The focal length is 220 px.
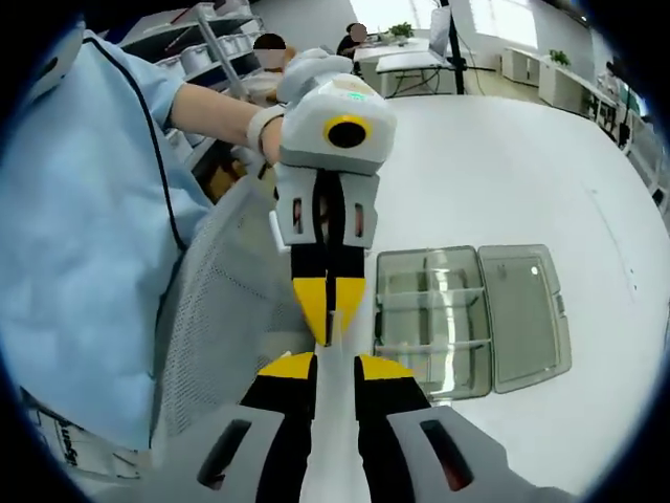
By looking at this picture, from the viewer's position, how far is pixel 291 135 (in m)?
0.12

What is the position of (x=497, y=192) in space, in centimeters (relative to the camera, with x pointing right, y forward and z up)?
(27.0, 28.7, 10.8)

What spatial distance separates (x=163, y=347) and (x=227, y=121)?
0.935ft

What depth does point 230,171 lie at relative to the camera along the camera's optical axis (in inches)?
67.18

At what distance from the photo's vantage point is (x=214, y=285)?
225 millimetres

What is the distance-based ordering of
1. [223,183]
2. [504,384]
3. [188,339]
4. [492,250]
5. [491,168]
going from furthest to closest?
[223,183], [491,168], [492,250], [188,339], [504,384]

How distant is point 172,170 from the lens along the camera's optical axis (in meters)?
0.22

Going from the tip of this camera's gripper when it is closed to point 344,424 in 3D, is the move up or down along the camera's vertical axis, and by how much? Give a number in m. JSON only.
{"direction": "down", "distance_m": 0.128}

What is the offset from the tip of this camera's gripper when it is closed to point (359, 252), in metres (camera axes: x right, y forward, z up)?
(0.012, 0.025, 0.065)

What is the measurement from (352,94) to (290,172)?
0.07 metres

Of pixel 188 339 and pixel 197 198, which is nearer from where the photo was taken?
pixel 188 339

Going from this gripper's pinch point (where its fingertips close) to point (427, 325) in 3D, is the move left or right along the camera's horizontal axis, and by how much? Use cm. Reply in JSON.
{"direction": "right", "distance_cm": 10.0}

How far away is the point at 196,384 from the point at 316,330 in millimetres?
172

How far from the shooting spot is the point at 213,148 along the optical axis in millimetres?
1455

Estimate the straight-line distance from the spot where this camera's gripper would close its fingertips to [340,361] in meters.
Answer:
0.13

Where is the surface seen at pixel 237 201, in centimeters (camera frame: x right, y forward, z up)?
(-12.0, 24.4, 6.6)

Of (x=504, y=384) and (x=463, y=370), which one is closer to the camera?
(x=504, y=384)

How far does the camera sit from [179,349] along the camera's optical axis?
172 mm

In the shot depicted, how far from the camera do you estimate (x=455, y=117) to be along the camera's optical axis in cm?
43.1

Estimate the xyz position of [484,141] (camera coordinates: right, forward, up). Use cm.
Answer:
(32.5, 35.7, 25.1)

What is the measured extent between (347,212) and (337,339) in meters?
0.09

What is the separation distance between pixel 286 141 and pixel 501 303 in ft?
0.83

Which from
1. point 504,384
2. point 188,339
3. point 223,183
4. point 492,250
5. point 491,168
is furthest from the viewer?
point 223,183

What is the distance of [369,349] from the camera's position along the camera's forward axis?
0.24 m

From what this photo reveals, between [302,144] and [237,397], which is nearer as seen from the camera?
[302,144]

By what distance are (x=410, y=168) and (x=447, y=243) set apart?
17.6cm

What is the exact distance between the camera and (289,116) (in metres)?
0.11
